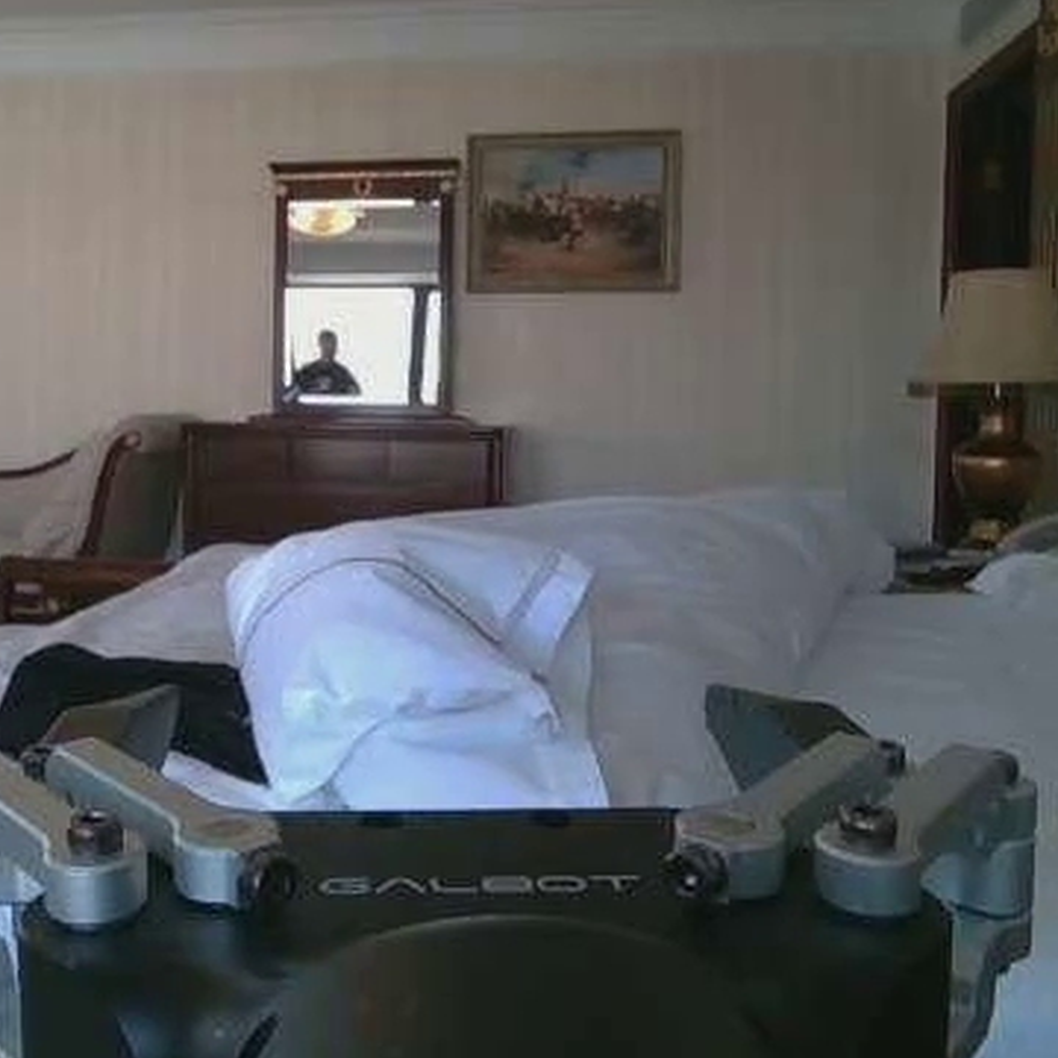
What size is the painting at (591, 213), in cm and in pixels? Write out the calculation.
True size ≈ 77.6 cm
Edge pixels: (468, 213), (677, 213)
Size in the image = 677 - 468 = 209 px
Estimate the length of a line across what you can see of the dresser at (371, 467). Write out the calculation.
True size ≈ 113.1 cm
Edge pixels: (187, 488), (502, 453)
Size in the image = √((502 - 187)² + (488 - 453)²) = 317 px
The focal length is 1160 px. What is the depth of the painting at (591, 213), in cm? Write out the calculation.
Distance = focal length · true size / size in the image = 1160 · 77.6 / 209 = 430.7 cm
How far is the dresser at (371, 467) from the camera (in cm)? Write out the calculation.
Distance = focal length · true size / size in the image = 1160 · 113.1 / 317 = 413.9 cm
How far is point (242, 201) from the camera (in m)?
4.574
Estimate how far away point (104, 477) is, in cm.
393.5
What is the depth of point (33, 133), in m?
4.704
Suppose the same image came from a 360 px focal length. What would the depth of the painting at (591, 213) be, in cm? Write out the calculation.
Distance = focal length · true size / size in the image = 360 · 77.6 / 209 = 133.7 cm
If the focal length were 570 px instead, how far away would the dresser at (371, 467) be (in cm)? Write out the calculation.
Distance = focal length · true size / size in the image = 570 · 113.1 / 317 = 203.4 cm
